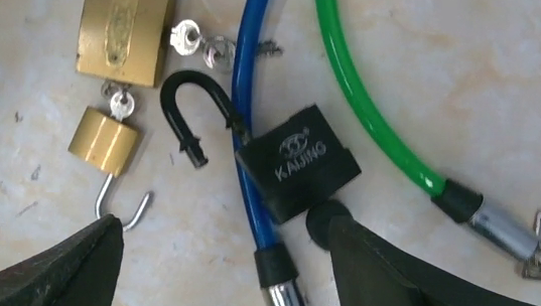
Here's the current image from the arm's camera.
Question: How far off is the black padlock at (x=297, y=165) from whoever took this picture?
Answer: 23.9 cm.

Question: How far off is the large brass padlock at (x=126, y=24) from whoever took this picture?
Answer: 25.0 cm.

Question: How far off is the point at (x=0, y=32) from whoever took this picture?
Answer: 26.9 cm.

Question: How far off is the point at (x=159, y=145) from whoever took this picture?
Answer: 26.9 cm.

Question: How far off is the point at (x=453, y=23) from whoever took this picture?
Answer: 26.2 cm.

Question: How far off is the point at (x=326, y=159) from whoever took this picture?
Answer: 24.1 cm.

